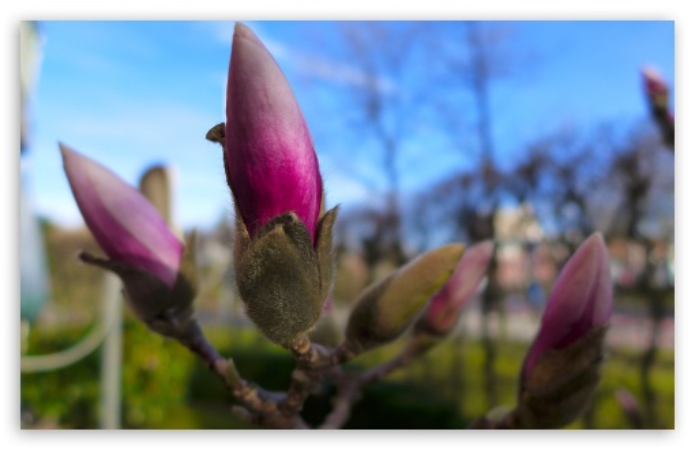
For the magnolia bud @ [273, 195], is its width over 0.04 meters? True or false?
False
Any idea how wide the green bud sheath @ [285, 274] is, in m?
Roughly 0.021 meters
Can u tell how long the magnolia bud @ [273, 195] is
Use m.
Roughly 0.069 meters
Say the depth of the magnolia bud @ [273, 195]. Use m.
Roughly 0.263 meters
Measure the straight-line distance from the magnolia bud @ [273, 195] to the green bud sheath @ [285, 274]. Use m.
Roughly 0.018 meters
